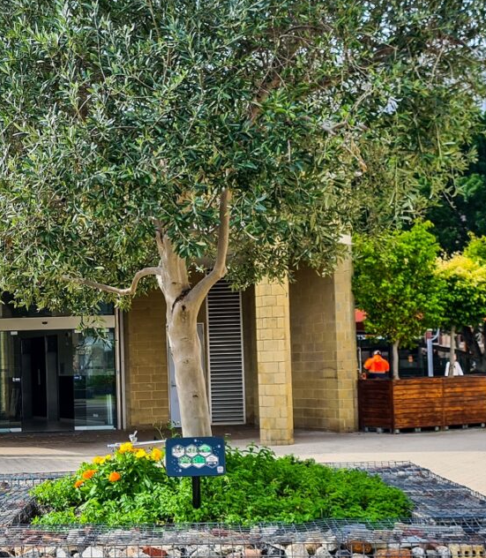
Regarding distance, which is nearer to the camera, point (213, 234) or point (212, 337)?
point (213, 234)

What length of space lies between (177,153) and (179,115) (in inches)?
9.8

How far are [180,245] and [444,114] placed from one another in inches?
73.5

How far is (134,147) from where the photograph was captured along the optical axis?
568cm

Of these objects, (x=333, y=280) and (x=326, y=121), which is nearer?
(x=326, y=121)

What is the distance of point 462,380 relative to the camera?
754 inches

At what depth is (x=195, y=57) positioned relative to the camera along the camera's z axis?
588 cm

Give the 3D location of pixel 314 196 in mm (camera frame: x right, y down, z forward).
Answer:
(426, -493, 6134)

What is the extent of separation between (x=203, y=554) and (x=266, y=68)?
123 inches

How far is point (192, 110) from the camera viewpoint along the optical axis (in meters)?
5.73

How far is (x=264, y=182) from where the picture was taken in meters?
5.86

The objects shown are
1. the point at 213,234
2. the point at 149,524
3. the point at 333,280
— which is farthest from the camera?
the point at 333,280

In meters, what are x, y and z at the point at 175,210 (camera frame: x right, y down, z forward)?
(-0.38, -0.39, 5.81)

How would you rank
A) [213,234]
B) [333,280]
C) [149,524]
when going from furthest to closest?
[333,280], [213,234], [149,524]

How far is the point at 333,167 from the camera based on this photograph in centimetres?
630

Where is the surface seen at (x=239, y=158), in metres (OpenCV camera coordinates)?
(-0.02, -0.68, 5.76)

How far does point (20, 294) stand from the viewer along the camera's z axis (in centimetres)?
771

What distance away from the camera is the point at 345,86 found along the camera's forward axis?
21.1ft

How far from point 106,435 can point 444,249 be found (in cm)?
1644

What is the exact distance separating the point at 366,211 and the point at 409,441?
9842 millimetres

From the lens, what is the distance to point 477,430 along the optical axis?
741 inches

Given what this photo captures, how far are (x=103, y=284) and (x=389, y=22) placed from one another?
2865 mm

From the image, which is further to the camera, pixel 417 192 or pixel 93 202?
pixel 417 192
